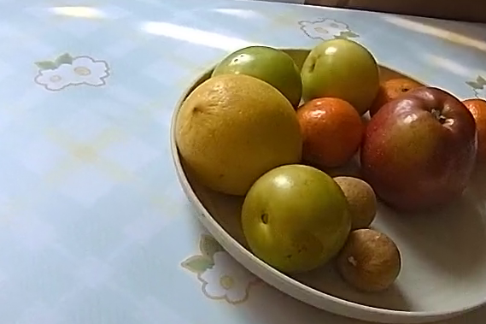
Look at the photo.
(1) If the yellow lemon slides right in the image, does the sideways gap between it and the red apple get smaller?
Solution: yes
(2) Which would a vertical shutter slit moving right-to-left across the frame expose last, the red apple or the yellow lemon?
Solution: the yellow lemon
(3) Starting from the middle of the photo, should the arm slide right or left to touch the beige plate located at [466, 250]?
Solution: right
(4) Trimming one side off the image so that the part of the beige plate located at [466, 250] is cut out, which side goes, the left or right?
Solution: right
